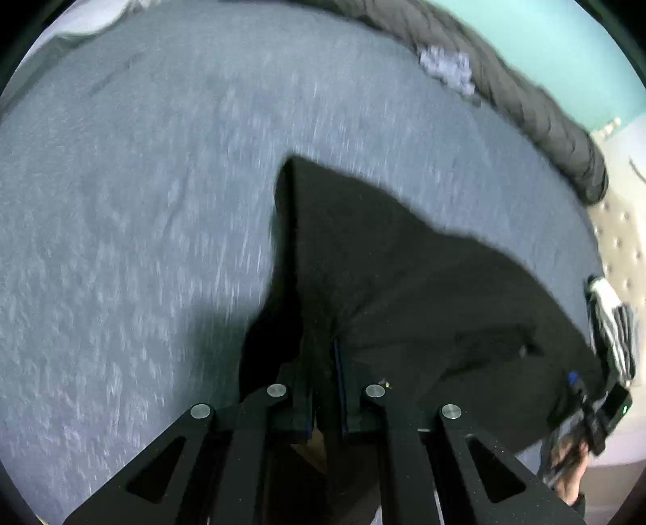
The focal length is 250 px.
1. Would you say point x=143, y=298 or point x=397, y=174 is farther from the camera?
Probably point x=397, y=174.
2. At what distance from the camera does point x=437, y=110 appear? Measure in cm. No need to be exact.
Maybe 34 cm.
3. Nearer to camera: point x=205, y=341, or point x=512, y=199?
Point x=205, y=341 is closest.
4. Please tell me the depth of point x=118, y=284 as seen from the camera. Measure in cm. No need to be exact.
Its depth is about 13 cm.
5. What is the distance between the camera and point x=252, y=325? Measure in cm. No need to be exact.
Estimated at 16 cm.
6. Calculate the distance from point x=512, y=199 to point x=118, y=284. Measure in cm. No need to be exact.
56 cm or so.
